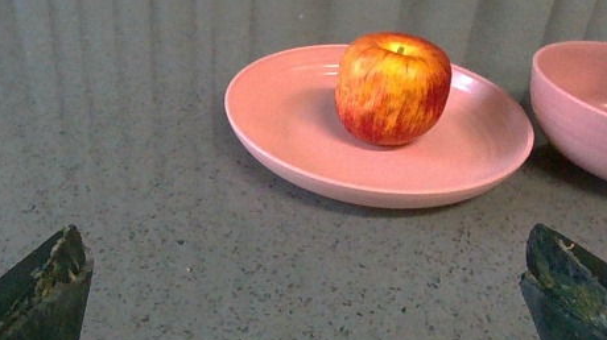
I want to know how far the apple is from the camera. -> Around 29.9 cm.
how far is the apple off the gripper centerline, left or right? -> Approximately 7.4 cm to the right.
